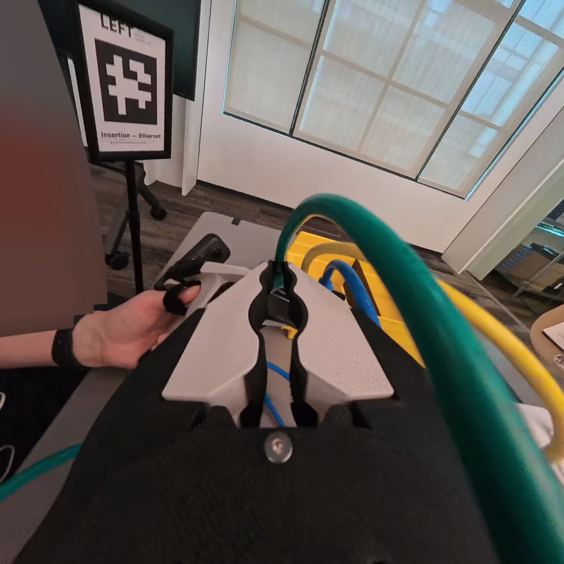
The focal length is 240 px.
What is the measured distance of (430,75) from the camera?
2.23 m

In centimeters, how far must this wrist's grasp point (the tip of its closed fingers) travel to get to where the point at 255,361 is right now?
8.9

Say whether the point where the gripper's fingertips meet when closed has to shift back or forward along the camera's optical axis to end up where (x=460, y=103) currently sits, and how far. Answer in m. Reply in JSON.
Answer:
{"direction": "forward", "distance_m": 2.195}

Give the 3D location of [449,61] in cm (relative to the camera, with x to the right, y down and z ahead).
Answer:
(153.2, -202.1, 216.6)

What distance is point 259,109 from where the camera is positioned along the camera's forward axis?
2357 millimetres

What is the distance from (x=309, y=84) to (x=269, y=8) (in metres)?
0.60

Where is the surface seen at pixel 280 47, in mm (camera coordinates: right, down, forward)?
(-12, -2085, 2101)

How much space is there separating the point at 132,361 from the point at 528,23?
12.116ft

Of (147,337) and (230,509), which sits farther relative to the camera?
(147,337)

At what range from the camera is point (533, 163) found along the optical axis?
2.44 meters

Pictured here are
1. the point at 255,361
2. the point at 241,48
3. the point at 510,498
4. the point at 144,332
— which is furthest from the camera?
the point at 241,48

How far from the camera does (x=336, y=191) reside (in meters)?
2.78

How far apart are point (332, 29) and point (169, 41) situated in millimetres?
2243

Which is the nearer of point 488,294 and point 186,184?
point 186,184

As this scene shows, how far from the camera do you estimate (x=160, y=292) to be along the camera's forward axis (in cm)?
24.3

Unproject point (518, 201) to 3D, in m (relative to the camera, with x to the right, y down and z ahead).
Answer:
(2.498, -0.850, 2.504)

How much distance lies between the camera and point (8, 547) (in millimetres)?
167

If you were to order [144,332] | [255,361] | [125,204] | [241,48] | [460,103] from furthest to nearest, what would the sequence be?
[460,103] → [241,48] → [125,204] → [144,332] → [255,361]

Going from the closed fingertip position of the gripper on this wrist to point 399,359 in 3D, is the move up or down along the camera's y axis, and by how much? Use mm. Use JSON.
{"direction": "down", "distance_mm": 36}

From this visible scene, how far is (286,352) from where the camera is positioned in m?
0.37

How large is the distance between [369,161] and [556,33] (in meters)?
1.73

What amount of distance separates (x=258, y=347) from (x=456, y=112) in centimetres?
339.5

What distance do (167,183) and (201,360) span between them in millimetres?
2885

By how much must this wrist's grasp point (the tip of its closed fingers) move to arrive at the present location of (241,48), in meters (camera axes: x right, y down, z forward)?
(-0.360, -2.066, 1.948)

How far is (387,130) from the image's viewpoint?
2.48m

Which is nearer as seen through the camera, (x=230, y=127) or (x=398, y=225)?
(x=230, y=127)

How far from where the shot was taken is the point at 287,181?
2695mm
